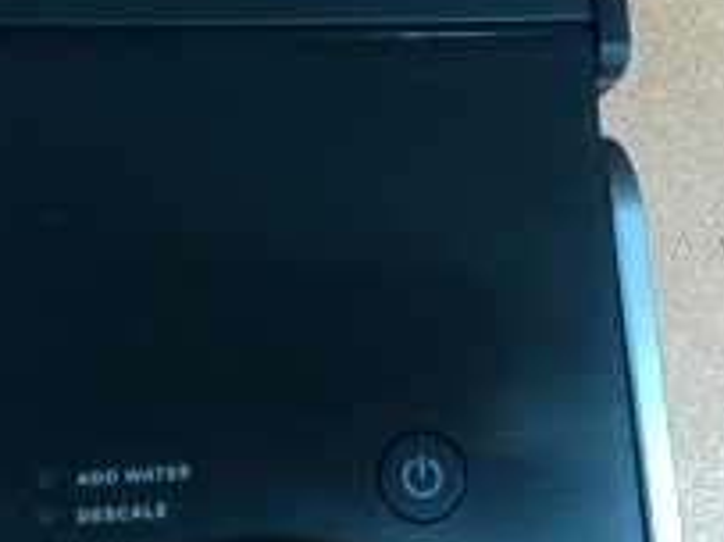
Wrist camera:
The camera sees pixel [90, 176] at a depth of 0.151 meters.
The estimated depth of pixel [8, 247] from the camera is 0.148 meters.
Between pixel [636, 251] and pixel [308, 165], the distance is 0.049 meters.
The range from the camera to pixel [643, 119] is 0.492 meters.
Seen from the camera, pixel [123, 69] lies at a depth of 0.154 meters.
distance from pixel [119, 140] to pixel [123, 69] is roughly 0.010 meters
